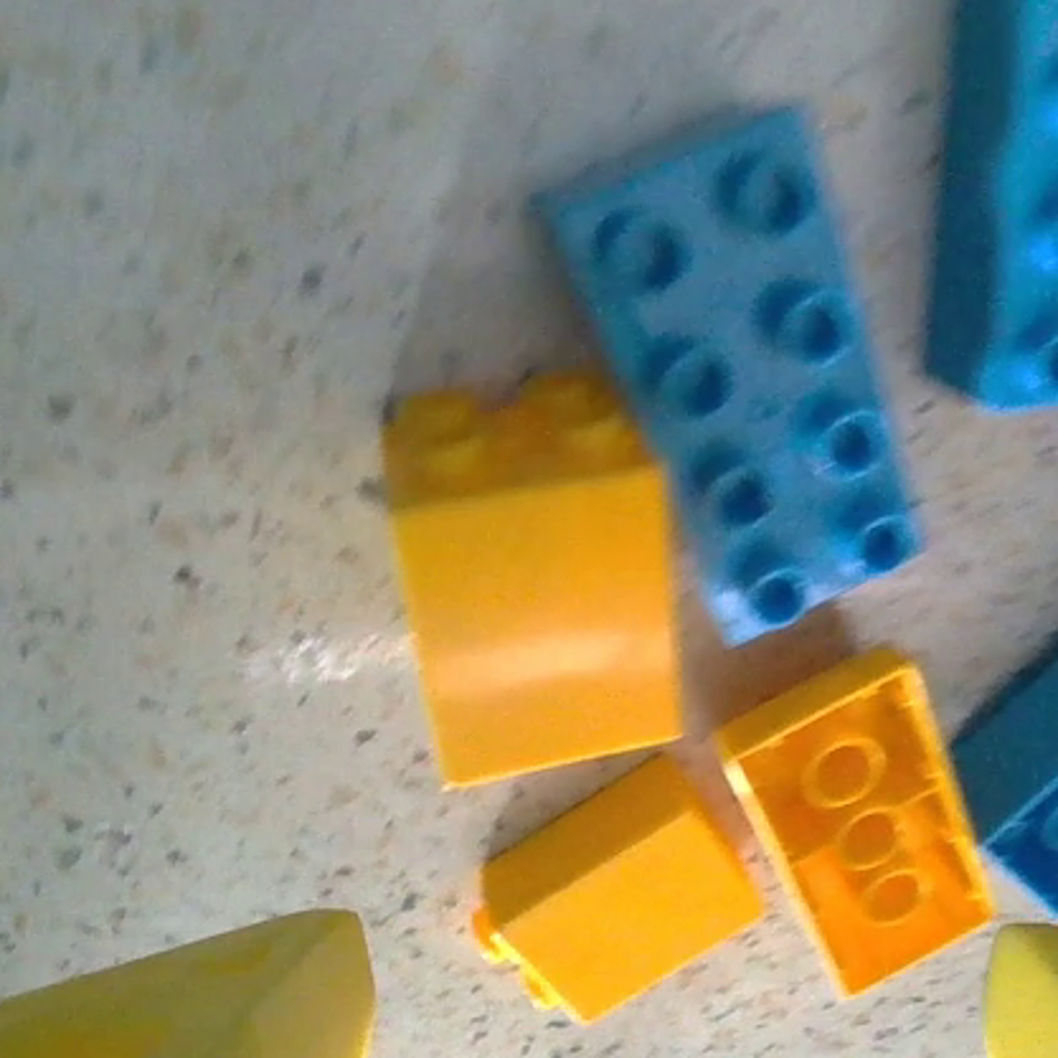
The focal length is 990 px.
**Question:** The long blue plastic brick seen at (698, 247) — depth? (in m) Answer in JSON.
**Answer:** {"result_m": 0.112}

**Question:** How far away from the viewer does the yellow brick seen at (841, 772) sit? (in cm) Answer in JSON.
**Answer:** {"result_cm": 15.7}

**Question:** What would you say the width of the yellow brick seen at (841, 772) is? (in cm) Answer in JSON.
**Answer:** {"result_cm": 3.2}

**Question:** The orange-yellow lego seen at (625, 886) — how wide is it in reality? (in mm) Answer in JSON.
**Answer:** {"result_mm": 42}

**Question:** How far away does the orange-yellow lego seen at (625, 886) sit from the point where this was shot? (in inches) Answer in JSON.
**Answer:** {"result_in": 6.3}

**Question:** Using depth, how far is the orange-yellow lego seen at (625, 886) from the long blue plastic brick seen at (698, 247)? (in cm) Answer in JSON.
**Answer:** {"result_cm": 10.0}

